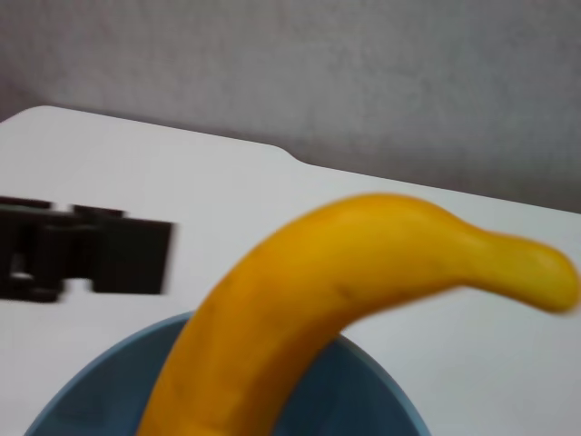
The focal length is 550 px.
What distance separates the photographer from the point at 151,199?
1.828 ft

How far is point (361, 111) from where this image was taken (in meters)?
0.55

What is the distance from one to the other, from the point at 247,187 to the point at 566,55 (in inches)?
11.99

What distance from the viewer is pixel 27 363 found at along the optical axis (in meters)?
0.39

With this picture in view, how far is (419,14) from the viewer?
0.47m

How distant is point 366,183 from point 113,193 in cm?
26.1

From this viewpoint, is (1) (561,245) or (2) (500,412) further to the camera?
(1) (561,245)

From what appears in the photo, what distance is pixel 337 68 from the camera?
531mm

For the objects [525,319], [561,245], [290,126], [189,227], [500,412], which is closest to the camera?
[500,412]

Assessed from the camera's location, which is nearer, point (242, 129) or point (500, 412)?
point (500, 412)

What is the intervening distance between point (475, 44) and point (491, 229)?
15.6 cm

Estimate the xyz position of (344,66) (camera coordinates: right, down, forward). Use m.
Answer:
(0.046, -0.145, 0.526)

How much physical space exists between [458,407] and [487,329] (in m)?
0.07

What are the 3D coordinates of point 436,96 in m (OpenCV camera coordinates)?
(0.127, -0.111, 0.501)

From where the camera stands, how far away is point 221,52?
584 millimetres

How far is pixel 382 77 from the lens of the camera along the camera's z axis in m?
0.51

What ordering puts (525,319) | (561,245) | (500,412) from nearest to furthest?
(500,412) → (525,319) → (561,245)

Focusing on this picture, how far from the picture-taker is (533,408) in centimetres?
33.3

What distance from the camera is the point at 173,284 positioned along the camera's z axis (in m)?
0.45

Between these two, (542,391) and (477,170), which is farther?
(477,170)

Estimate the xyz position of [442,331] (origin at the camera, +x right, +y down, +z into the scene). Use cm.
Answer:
(10.2, 7.8, 38.7)

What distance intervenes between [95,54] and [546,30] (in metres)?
0.51

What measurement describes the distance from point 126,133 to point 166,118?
51mm
